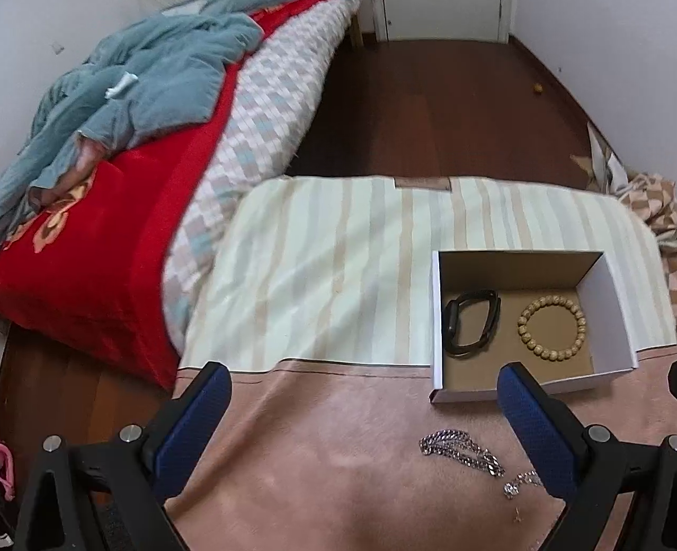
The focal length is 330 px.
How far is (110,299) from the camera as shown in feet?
1.190

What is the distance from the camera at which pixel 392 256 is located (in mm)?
343

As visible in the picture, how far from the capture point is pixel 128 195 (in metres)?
0.429

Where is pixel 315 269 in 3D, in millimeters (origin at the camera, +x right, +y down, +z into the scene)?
(-25, -6, 357)

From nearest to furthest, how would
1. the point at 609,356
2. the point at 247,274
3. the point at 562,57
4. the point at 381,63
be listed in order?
the point at 609,356 < the point at 247,274 < the point at 562,57 < the point at 381,63

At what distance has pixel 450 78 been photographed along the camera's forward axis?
1366mm

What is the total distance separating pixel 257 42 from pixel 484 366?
3.025ft

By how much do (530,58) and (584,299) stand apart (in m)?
1.941

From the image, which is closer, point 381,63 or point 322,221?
point 322,221

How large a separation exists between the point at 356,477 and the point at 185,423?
0.736 feet

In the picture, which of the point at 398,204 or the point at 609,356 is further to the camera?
the point at 398,204

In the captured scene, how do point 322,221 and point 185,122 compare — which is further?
point 185,122

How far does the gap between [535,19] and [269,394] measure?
7.018ft

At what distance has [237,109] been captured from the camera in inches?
21.61

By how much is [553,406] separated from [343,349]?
240mm

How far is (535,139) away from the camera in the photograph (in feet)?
3.442

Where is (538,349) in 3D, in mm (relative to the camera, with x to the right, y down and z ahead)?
(189, 72, 262)

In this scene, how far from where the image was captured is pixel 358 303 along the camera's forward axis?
0.316 m

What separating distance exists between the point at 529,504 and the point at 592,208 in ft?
1.195

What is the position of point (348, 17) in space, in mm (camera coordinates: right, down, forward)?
(20, -1069, 1040)

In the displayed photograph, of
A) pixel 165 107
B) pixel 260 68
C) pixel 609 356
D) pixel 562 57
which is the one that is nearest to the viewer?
pixel 609 356

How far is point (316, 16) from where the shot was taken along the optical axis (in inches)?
35.68

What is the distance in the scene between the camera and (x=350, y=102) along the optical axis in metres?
1.347
